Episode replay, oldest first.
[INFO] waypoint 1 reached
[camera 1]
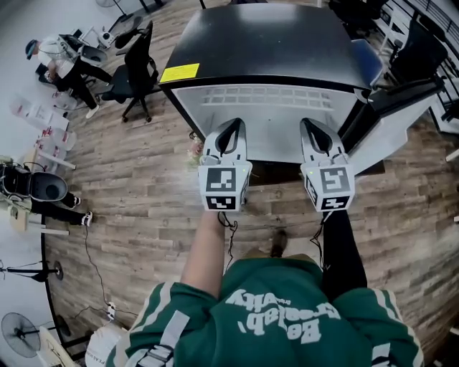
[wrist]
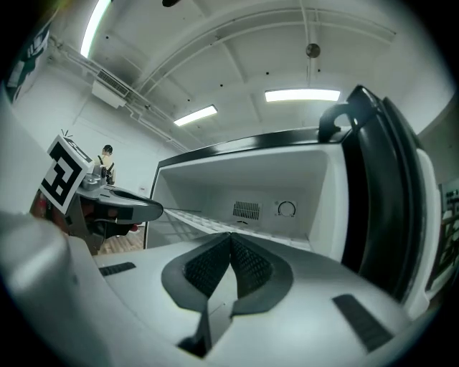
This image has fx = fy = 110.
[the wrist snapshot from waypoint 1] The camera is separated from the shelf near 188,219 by 0.22 m.
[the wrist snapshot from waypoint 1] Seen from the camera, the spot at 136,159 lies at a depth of 2.47 m.
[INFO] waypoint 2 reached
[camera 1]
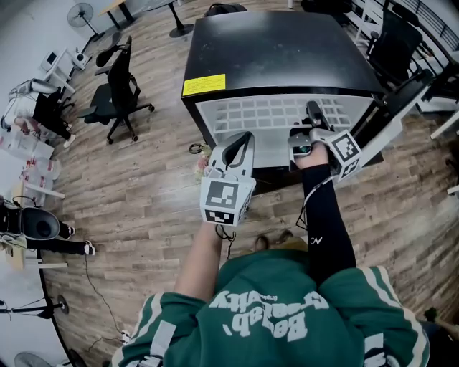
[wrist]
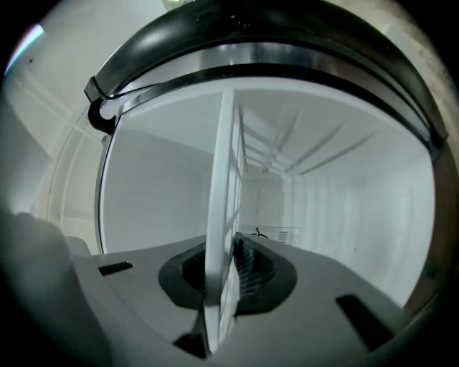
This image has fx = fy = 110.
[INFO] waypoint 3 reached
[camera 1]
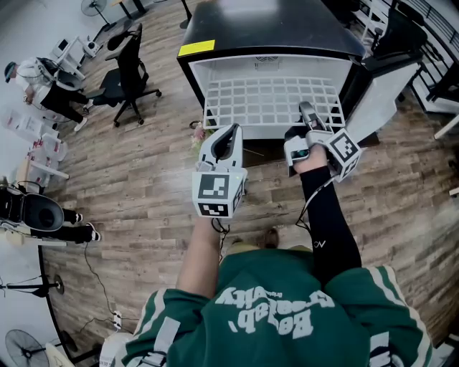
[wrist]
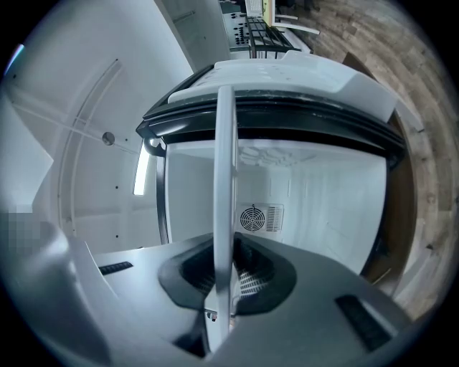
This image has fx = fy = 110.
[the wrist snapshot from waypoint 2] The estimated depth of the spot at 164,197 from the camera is 0.15 m.
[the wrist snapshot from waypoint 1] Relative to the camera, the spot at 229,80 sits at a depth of 1.91 m.
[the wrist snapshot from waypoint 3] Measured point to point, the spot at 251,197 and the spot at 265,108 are 0.27 m apart.
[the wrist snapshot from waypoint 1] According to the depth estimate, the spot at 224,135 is 4.15 m from the camera.
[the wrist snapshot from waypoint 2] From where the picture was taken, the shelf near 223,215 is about 0.06 m away.
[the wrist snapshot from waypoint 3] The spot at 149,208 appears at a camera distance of 2.56 m.
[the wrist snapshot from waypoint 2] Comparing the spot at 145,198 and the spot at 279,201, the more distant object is the spot at 279,201.
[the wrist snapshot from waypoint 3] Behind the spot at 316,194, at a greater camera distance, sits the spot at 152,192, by 2.43 m.
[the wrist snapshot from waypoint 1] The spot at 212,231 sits 0.17 m from the camera.
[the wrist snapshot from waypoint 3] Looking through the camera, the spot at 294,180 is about 0.29 m away.
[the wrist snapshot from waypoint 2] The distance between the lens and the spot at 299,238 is 0.21 m.
